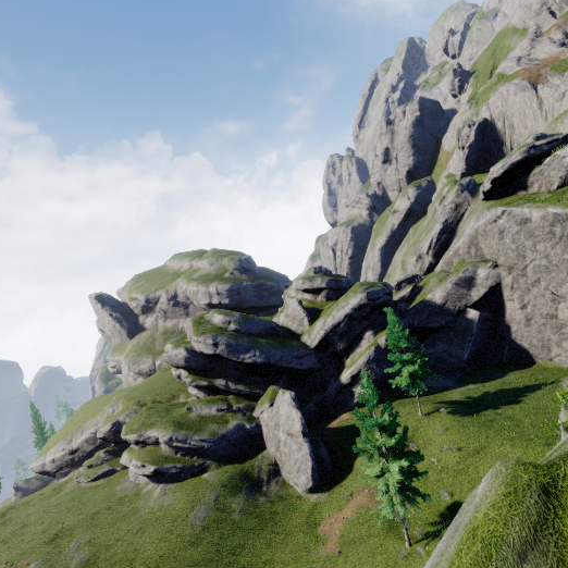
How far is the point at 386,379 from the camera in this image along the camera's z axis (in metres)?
38.2

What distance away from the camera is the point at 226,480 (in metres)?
32.9

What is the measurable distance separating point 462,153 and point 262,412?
53.4m

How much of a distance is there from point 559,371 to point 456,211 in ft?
91.4

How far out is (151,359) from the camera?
212ft

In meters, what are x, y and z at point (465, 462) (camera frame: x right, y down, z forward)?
(13.49, 13.29, 24.72)

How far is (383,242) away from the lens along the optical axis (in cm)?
7190

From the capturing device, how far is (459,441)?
26.4 m

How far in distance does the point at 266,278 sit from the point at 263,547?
50200mm

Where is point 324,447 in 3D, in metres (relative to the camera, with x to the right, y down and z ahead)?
(3.91, 15.34, 32.08)

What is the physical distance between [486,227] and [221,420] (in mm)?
36785

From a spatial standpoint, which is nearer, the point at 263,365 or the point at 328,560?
the point at 328,560

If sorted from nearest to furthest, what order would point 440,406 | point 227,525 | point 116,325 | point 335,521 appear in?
point 335,521, point 227,525, point 440,406, point 116,325

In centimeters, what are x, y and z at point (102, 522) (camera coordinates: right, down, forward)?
(-1600, 2130, 3177)

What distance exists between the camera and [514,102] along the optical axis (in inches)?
2205

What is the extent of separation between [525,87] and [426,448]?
5981cm

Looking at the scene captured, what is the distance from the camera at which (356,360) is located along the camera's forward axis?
3821cm

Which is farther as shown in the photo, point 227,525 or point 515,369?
point 515,369

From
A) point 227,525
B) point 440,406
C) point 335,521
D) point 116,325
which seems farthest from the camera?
point 116,325

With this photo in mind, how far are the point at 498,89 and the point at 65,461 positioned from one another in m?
89.4

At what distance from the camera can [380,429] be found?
823 inches

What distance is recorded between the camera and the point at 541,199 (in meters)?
34.4

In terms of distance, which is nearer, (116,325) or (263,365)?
(263,365)
